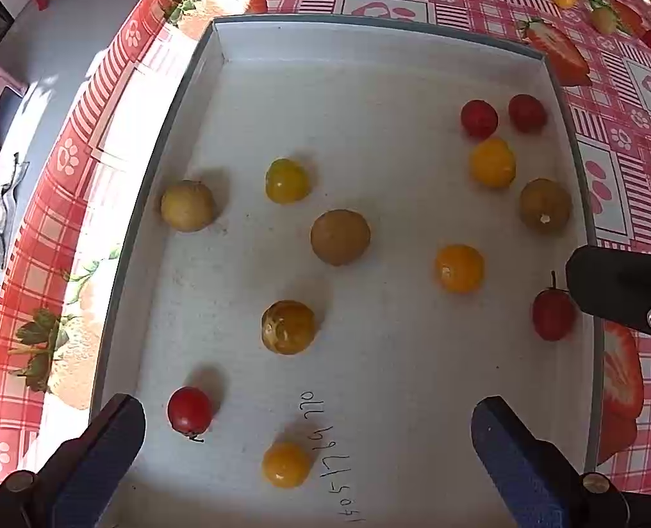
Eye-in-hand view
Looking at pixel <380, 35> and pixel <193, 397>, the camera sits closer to pixel <193, 397>.
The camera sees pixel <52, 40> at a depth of 114.8 cm.
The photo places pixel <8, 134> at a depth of 97.9 cm.
